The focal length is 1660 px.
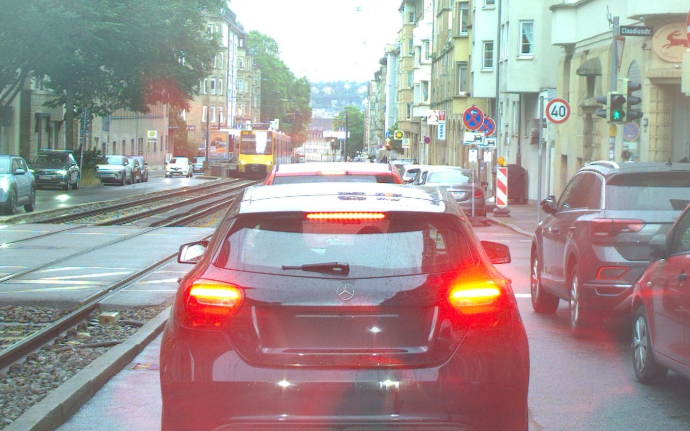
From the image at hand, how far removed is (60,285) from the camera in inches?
746

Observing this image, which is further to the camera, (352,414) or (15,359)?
(15,359)

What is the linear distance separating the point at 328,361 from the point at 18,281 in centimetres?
1295

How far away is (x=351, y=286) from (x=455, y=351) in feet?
1.84

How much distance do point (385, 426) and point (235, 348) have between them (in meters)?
0.77

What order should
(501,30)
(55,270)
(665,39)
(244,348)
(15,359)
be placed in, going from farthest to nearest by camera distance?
(501,30) > (665,39) > (55,270) > (15,359) > (244,348)

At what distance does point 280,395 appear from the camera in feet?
25.0

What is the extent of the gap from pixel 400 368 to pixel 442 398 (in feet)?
0.81

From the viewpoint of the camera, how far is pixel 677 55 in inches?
1366

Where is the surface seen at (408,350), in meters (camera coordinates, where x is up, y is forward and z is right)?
(-0.61, 7.58, 0.29)

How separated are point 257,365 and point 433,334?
32.0 inches

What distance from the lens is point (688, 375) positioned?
10612 millimetres

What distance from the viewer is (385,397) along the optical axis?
24.8 ft

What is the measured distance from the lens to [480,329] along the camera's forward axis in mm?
7638

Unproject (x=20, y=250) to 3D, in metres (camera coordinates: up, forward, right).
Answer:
(-0.53, 25.54, -4.97)

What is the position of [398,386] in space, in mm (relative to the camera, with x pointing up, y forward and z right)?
(-773, 7570, 244)

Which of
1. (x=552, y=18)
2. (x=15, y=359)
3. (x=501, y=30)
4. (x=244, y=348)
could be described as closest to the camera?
(x=244, y=348)

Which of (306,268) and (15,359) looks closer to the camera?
(306,268)

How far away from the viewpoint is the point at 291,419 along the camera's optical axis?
297 inches

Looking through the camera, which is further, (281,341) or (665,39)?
(665,39)

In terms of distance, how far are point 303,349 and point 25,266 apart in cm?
1513

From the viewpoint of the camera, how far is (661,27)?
105 feet

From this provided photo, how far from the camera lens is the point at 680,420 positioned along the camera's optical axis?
10123 millimetres
